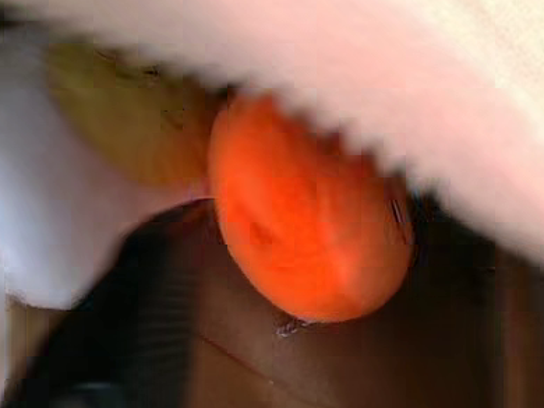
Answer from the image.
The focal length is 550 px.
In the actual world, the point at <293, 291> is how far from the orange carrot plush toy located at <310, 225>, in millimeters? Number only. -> 15
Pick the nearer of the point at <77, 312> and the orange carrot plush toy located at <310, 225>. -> point at <77, 312>
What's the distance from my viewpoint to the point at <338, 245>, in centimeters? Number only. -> 10.7
